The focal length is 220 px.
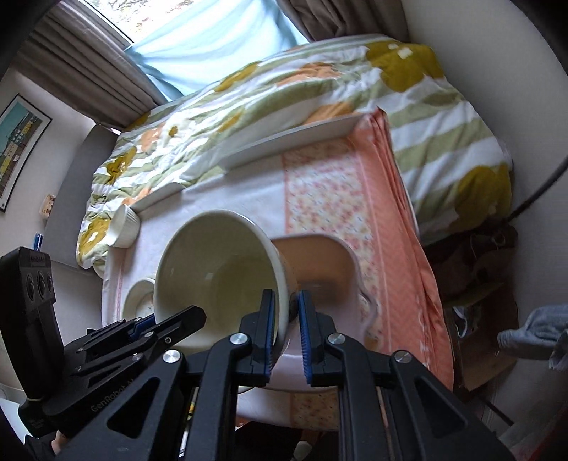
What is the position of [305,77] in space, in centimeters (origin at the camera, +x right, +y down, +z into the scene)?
(7.9, -62.0, 65.1)

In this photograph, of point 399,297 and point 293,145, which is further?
point 293,145

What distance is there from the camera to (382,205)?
0.803ft

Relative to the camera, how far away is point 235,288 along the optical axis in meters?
0.159

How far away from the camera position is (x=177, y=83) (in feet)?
3.716

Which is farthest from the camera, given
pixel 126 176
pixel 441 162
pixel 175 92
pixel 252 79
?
pixel 175 92

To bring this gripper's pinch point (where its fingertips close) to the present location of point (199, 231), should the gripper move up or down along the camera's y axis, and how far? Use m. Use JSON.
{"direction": "up", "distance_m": 0.043}

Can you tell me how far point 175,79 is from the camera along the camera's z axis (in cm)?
110.2

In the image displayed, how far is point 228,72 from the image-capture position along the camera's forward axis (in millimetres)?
1092

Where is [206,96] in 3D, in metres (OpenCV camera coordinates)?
(-0.402, -0.746, 0.892)

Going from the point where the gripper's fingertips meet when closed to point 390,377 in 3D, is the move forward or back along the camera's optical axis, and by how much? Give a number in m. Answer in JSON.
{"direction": "back", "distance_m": 0.070}

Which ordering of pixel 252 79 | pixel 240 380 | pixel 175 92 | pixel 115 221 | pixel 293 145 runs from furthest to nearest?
pixel 175 92, pixel 252 79, pixel 115 221, pixel 293 145, pixel 240 380

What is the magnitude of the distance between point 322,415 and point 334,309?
0.131 m

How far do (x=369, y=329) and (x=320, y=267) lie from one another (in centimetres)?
8.8

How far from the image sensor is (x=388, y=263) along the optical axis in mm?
222

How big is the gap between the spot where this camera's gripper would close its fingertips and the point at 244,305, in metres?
0.043

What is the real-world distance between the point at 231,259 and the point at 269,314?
76 mm

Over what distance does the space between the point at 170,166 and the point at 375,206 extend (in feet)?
2.976

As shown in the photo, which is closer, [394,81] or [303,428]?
[303,428]

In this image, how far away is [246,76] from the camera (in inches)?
31.79

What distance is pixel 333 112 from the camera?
55.3 centimetres

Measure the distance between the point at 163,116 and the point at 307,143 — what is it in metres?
1.349

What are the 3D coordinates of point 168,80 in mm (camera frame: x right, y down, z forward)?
(-846, -1178, 1094)

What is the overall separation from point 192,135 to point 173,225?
0.653 metres

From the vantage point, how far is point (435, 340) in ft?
0.501

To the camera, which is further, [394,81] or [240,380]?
[394,81]

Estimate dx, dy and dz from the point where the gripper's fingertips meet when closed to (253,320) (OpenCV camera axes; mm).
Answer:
(-15, -3, -41)
